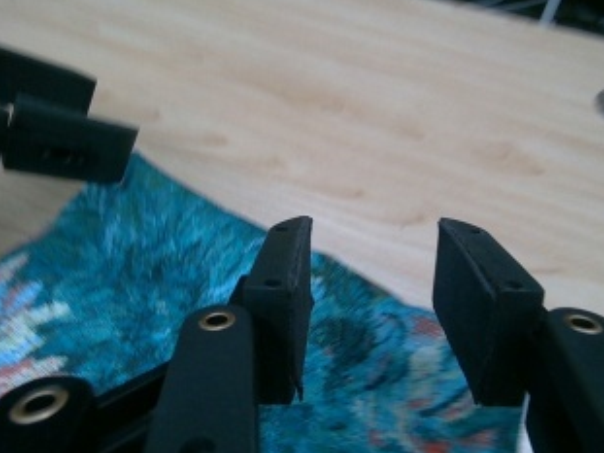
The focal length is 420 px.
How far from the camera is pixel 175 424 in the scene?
4.9 cm

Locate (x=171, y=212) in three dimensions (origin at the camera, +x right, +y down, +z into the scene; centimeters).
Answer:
(-5.4, -0.6, 18.3)

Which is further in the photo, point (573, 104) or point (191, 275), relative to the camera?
point (573, 104)

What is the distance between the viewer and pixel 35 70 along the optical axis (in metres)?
0.19

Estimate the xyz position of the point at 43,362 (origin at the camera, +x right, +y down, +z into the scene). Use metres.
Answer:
(-0.088, 0.047, 0.152)

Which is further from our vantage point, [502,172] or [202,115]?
[202,115]

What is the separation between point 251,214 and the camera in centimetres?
20.8

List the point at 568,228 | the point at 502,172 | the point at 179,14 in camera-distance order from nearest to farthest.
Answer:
the point at 568,228 → the point at 502,172 → the point at 179,14

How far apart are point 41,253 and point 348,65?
0.707 feet

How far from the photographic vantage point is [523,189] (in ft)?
0.69

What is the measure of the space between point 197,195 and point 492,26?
275mm

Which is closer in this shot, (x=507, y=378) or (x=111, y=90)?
(x=507, y=378)

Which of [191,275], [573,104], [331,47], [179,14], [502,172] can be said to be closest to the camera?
[191,275]

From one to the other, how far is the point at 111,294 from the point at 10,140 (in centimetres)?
6.2

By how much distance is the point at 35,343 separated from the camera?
155 mm

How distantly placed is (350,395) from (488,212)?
12.1cm

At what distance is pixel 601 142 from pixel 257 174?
0.20m

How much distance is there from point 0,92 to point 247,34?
7.02 inches

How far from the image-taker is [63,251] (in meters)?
0.17

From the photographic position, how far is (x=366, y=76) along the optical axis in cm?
28.0

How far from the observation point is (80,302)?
164mm

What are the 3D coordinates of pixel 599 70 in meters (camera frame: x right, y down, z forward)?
(0.208, -0.109, 0.276)

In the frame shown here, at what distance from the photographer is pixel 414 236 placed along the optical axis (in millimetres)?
196
